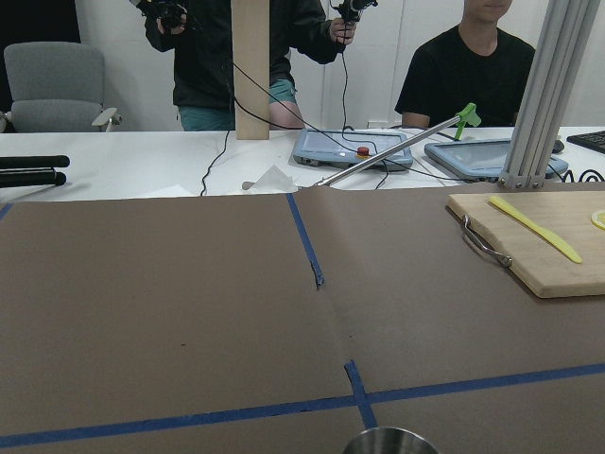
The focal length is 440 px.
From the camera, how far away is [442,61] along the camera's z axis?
1.479 meters

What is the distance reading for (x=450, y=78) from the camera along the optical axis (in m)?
1.487

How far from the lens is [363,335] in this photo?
41.7cm

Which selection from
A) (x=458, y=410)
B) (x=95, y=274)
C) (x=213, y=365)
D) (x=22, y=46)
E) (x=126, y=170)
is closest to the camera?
(x=458, y=410)

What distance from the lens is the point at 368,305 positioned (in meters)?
0.457

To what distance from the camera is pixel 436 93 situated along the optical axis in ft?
4.936

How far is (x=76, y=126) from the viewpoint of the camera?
6.579 feet

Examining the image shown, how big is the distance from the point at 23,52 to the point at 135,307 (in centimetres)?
204.6

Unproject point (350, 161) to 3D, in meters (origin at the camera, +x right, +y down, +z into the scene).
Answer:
(0.114, -0.164, 1.058)

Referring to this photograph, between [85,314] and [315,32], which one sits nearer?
[85,314]

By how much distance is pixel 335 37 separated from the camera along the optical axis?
1344 mm

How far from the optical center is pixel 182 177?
100.8 centimetres

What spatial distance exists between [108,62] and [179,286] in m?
2.149

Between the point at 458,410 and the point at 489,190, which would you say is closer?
the point at 458,410

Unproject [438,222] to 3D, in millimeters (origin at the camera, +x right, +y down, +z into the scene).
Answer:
(192, -10, 624)

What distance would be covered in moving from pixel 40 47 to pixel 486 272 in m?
2.163

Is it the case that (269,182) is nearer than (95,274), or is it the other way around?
(95,274)

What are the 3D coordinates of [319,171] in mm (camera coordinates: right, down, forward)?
(41, -140, 1064)

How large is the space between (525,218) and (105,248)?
0.544 m

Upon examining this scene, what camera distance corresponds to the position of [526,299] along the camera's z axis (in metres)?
0.475

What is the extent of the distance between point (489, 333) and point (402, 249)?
0.161 m

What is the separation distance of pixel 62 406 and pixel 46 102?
82.19 inches

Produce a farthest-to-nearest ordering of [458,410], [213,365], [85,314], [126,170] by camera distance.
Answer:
[126,170]
[85,314]
[213,365]
[458,410]
